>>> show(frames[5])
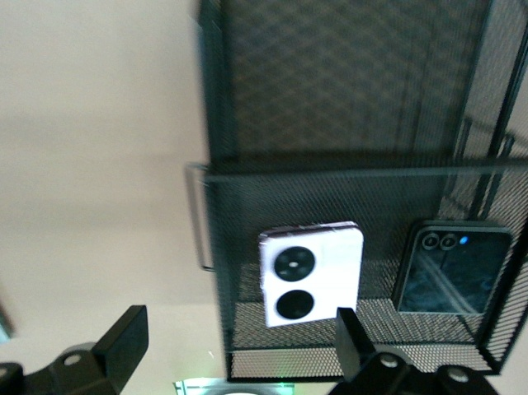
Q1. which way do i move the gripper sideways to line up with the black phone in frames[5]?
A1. right

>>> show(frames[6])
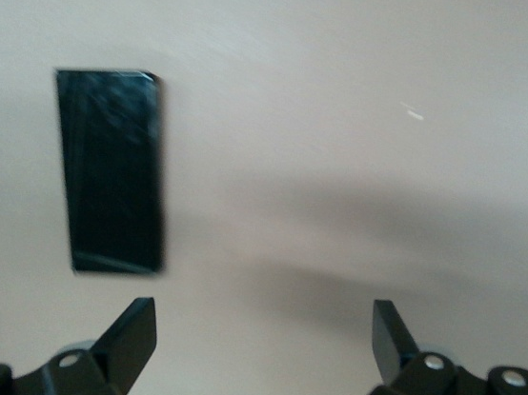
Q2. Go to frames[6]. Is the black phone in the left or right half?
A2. left

